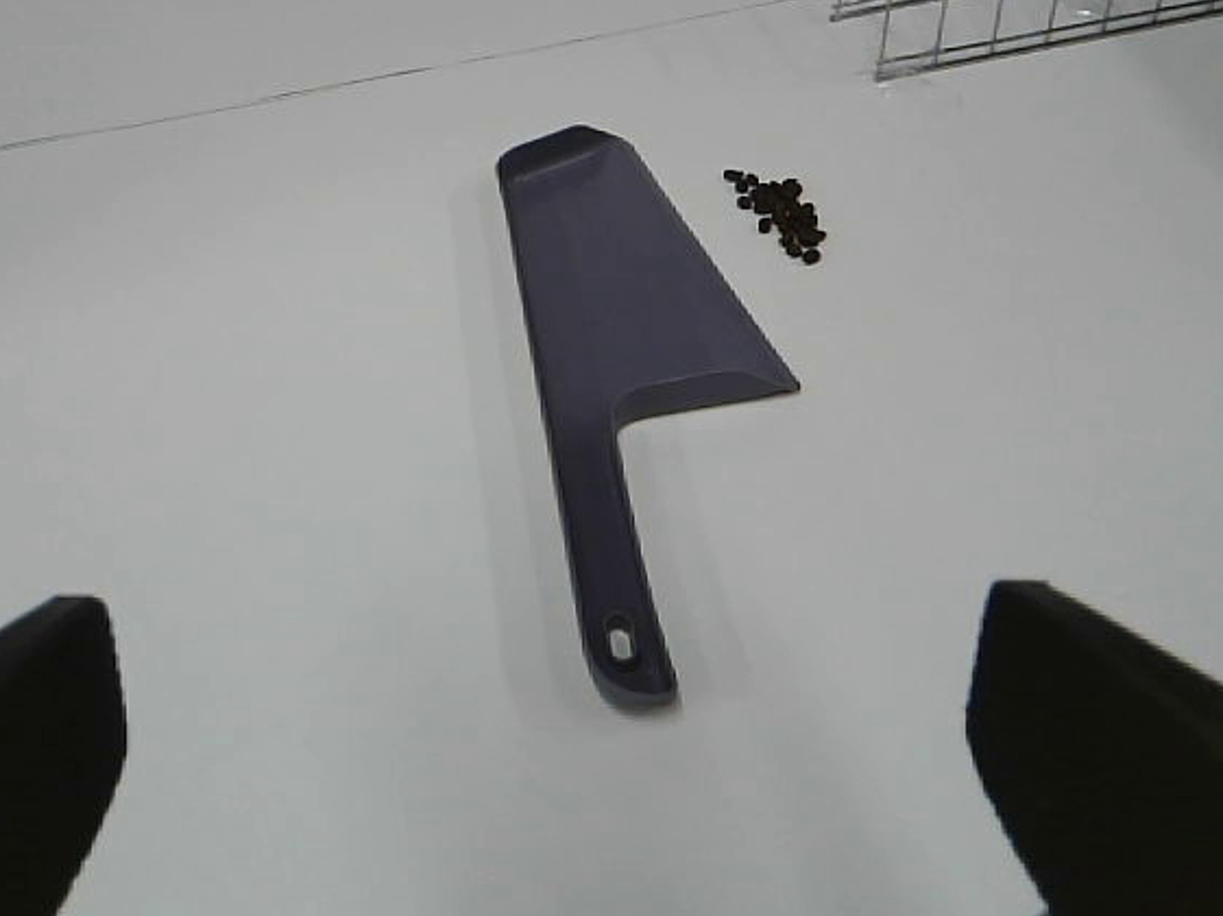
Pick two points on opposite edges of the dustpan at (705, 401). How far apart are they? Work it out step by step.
Real size ≈ 11.9 cm
Opposite edges: (545, 431), (798, 385)
Size in the image = √((798 − 545)² + (431 − 385)²) = 257 px
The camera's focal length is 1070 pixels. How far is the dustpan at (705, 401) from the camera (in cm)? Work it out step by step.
Distance from the camera = focal length × real size / size in the image = 1070 × 11.9 / 257 = 49.5 cm
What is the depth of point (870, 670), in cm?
40.2
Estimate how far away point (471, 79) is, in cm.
68.8
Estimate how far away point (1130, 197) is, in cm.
56.5
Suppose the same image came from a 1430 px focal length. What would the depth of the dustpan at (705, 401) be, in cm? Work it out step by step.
Distance from the camera = focal length × real size / size in the image = 1430 × 11.9 / 257 = 66.2 cm
